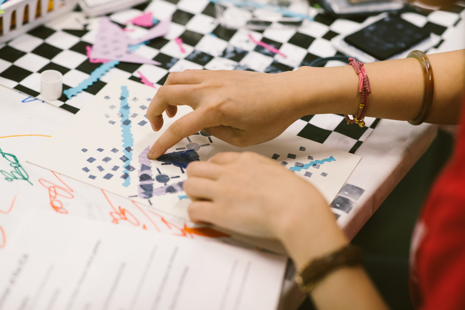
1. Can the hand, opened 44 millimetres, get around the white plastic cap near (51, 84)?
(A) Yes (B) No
A
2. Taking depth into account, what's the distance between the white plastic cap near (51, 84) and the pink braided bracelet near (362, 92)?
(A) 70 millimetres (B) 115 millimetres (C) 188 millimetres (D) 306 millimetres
D
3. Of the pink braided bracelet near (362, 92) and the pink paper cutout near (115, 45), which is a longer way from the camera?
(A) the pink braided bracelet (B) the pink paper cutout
B
